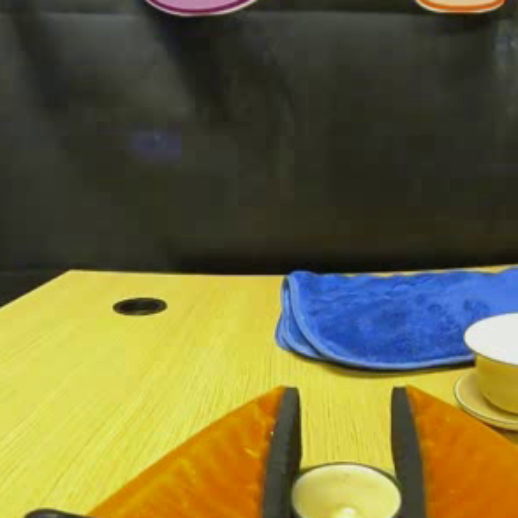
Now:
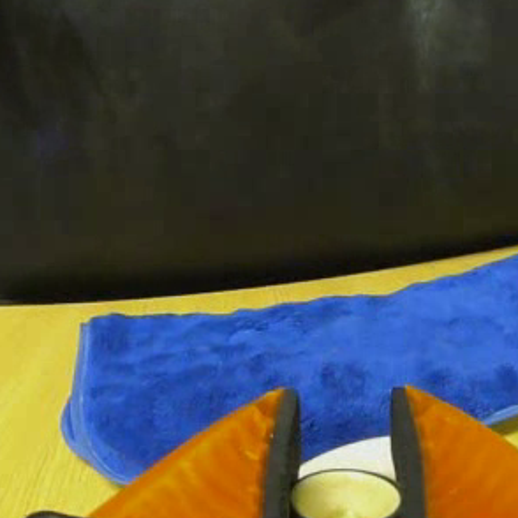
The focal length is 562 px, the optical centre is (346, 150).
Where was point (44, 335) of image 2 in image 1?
[233, 290]
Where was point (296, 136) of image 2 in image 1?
[433, 162]
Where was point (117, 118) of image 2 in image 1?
[303, 137]
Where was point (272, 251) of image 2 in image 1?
[403, 244]
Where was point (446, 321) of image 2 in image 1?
out of view
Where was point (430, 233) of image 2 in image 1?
out of view
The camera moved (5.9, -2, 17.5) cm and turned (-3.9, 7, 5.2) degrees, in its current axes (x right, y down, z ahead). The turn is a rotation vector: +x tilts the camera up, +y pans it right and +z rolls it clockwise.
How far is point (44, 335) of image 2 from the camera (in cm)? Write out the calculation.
Match in image 1: (233, 290)
Lens distortion: too large to triangulate
Estimated depth ≈ 36.8 cm
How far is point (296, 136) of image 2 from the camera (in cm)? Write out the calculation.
Match in image 1: (433, 162)
Lens distortion: small
Without the rotation = (433, 162) rotated by (3.9, -7, -5.2) degrees = (363, 119)
Disparity in x = 363 − 296 = 67 px
Pixels from centre = 363 − 346 = 17 px
Depth = (focal length × move right − pixels from centre × move ahead) / disparity = (562 × 5.9 − 17 × 17.5) / 67 = (3315.8 − 297.5) / 67 = 3018.3 / 67 = 45.0 cm
